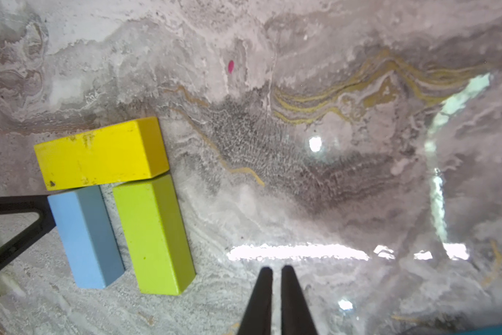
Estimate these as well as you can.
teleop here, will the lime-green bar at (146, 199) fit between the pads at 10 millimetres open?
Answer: no
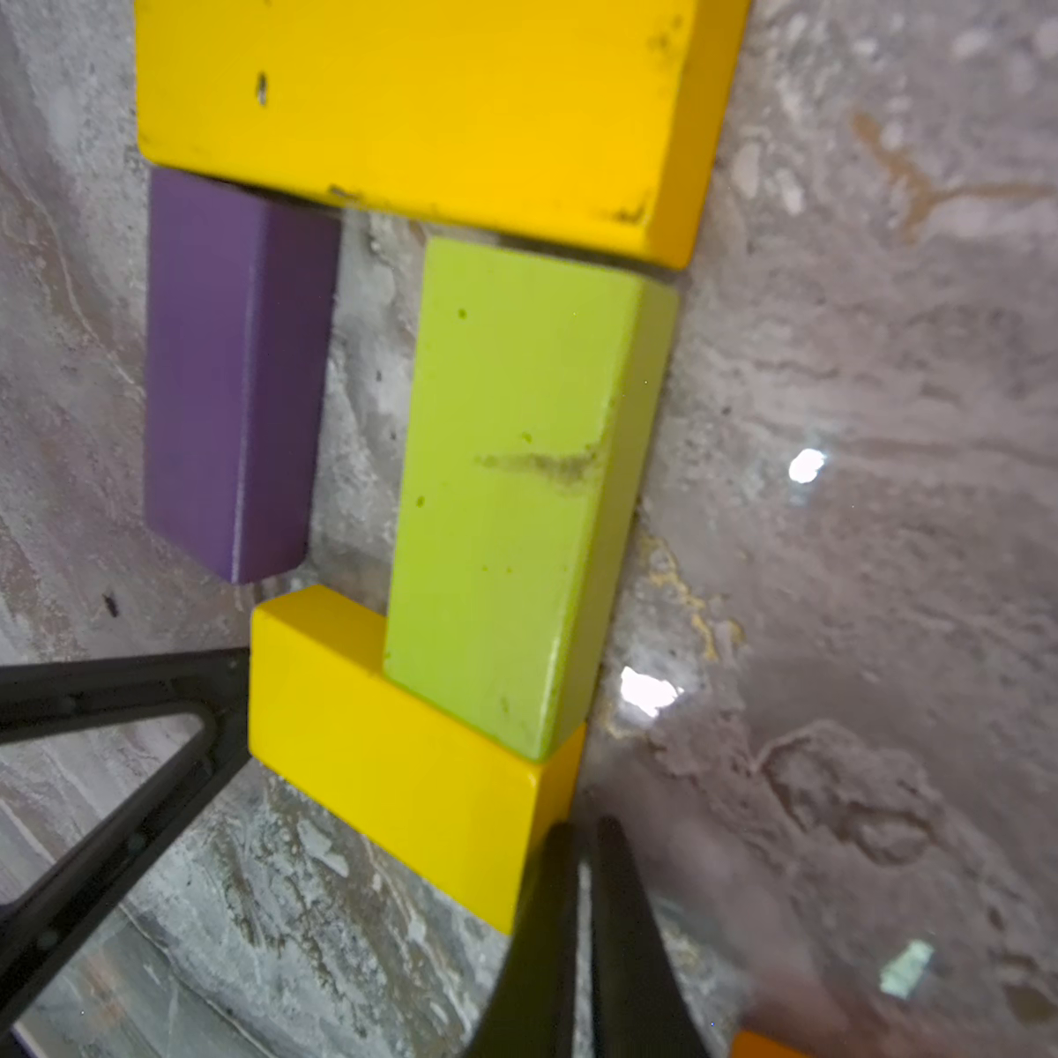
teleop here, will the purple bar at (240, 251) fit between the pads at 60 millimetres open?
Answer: yes
